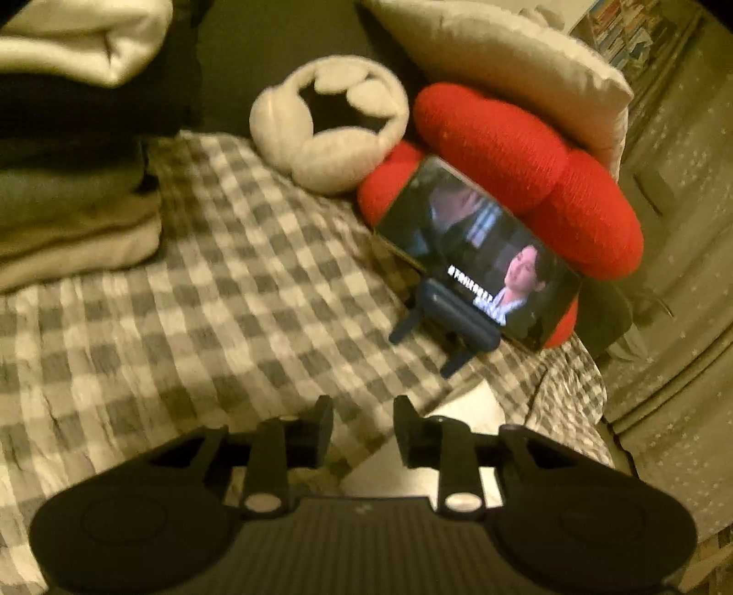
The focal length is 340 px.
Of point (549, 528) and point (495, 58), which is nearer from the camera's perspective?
point (549, 528)

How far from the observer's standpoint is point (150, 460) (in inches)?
2.75

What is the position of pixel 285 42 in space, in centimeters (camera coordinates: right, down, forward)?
(-9.3, -34.2, 30.5)

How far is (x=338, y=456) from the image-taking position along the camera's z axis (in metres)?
0.176

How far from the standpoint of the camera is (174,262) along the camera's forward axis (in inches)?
7.99

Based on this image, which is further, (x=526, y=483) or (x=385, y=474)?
(x=385, y=474)

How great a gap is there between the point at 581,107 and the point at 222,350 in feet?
1.226

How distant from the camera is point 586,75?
0.199 m

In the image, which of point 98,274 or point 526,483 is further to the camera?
point 98,274

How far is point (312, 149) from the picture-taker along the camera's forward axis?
12.01 inches

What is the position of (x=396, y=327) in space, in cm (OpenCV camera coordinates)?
(2.6, 0.3, 26.2)

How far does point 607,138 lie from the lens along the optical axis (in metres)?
0.266

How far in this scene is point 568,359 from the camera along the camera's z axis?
521mm

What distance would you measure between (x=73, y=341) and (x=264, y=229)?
0.174 meters

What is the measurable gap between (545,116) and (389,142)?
0.582 ft

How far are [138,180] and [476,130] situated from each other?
28.5cm

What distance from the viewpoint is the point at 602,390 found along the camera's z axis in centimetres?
50.2

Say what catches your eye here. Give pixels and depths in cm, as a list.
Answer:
- white plush (329, 124): 33.7 cm
- blanket (184, 297): 19.0 cm
